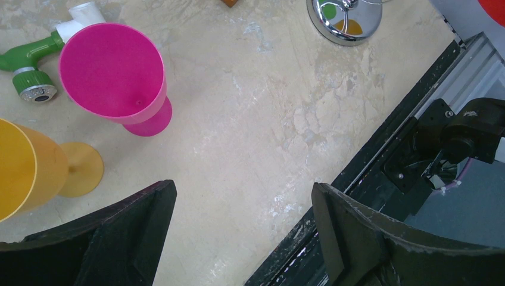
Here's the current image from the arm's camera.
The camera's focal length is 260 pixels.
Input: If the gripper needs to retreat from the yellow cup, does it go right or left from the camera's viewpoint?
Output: right
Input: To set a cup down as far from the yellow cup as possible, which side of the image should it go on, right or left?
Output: right
